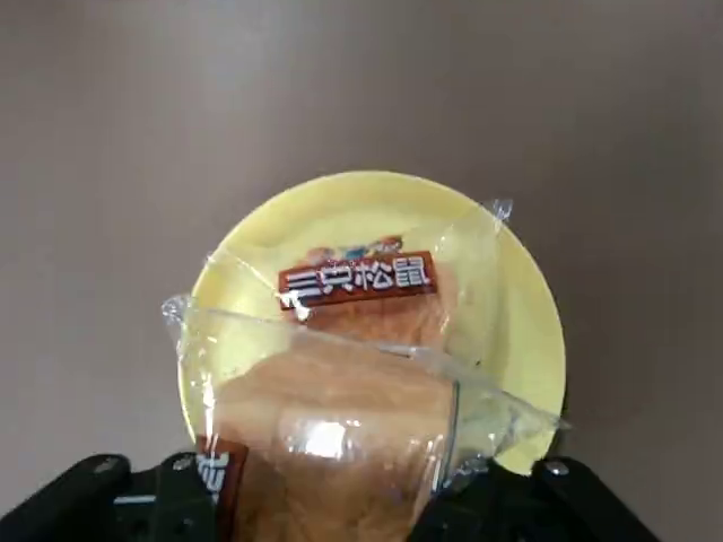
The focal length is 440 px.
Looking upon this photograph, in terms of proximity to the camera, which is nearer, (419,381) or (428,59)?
(419,381)

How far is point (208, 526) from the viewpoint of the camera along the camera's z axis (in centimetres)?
7.6

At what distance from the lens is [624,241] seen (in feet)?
0.751

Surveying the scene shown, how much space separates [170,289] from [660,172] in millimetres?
270

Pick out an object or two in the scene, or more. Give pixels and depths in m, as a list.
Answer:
- yellow plate (531,329): 0.215 m

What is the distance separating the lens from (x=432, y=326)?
176 millimetres

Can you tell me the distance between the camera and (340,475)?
110mm

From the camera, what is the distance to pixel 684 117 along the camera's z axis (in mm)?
233

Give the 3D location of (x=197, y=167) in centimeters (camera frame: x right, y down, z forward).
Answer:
(-9.3, -6.1, 24.3)

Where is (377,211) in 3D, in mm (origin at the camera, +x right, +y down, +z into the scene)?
(7, -34, 226)

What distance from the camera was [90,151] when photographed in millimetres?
247

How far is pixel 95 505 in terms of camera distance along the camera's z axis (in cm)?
9.4

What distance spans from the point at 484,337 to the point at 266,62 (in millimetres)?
193

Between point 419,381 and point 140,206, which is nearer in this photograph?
point 419,381

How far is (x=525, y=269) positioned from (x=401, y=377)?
117 mm

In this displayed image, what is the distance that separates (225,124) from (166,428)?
168mm

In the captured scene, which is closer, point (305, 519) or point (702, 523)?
point (305, 519)

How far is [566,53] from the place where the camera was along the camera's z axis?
0.240 metres
